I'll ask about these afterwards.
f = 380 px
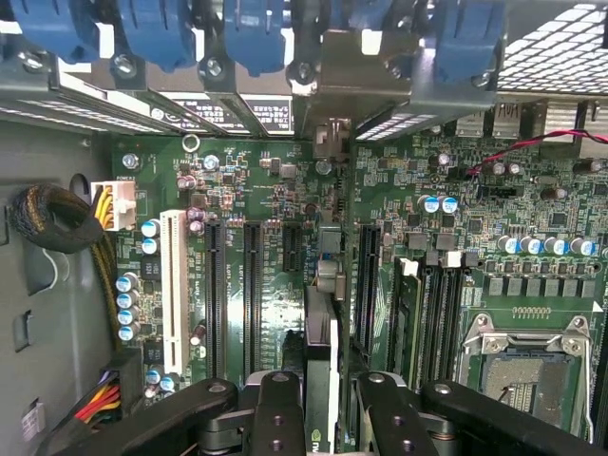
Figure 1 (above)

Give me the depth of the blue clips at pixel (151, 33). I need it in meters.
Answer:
0.071 meters.
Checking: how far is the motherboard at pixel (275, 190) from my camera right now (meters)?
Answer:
0.197 meters.
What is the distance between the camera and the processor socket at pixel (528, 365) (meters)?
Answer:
0.212 meters.
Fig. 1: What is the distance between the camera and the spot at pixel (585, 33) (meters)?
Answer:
0.093 meters.
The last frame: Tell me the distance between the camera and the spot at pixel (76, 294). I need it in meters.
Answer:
0.179 meters.
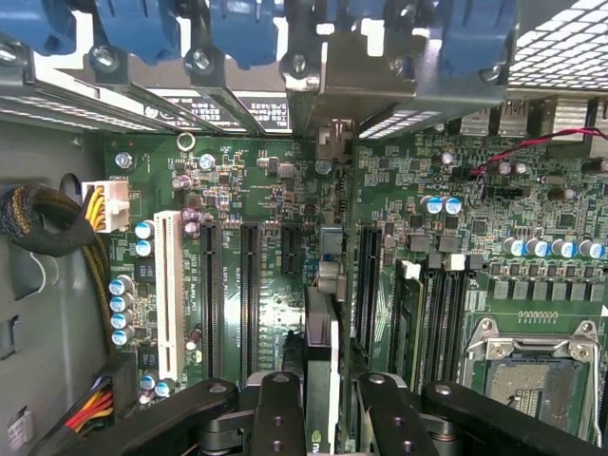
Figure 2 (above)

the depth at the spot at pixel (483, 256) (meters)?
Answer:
0.197 meters.
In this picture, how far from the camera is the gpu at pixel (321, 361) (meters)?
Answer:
0.131 meters.
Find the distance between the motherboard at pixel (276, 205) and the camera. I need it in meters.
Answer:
0.192 meters.
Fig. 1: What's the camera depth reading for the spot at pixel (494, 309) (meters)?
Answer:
0.208 meters.
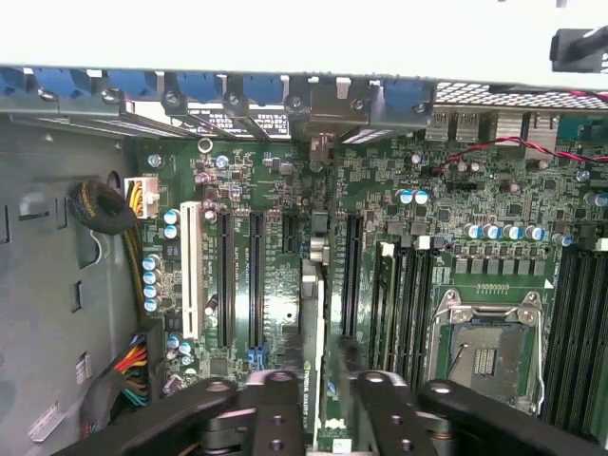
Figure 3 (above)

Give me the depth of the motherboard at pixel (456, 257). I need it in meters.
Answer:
0.244 meters.
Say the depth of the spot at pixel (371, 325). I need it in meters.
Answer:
0.248 meters.
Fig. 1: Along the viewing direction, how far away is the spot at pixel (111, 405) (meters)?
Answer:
0.183 meters.
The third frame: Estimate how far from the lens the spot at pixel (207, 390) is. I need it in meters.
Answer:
0.097 meters.
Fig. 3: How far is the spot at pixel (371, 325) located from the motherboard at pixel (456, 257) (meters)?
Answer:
0.071 meters.
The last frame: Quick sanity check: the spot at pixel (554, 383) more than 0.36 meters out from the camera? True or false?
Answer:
False.
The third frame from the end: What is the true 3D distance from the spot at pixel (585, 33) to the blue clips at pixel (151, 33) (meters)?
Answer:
0.103 meters.
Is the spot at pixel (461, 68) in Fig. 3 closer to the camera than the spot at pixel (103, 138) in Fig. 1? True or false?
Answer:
True.
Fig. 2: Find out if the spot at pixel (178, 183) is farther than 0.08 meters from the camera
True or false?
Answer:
True.
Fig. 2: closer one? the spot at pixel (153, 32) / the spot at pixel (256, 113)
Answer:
The spot at pixel (153, 32).
